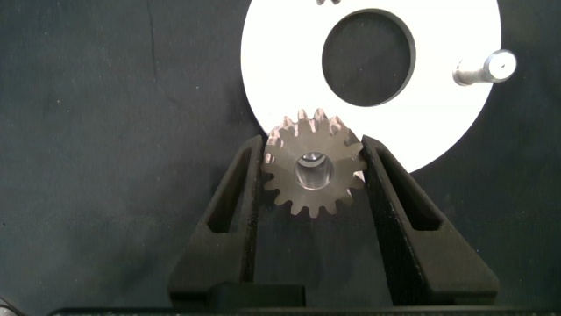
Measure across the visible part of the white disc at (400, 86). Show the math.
True span ≈ 13.3 cm
Opposite edges: (244, 86), (491, 86)
Span in pixels = 491 − 244 = 247 px
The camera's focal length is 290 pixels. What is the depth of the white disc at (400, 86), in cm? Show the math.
Distance = focal length × true span ÷ span in pixels = 290 × 13.3 ÷ 247 = 15.6 cm
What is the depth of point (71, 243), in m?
0.192
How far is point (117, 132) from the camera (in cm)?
17.2
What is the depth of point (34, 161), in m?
0.179
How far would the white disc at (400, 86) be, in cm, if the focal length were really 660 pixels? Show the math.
Distance = focal length × true span ÷ span in pixels = 660 × 13.3 ÷ 247 = 35.5 cm
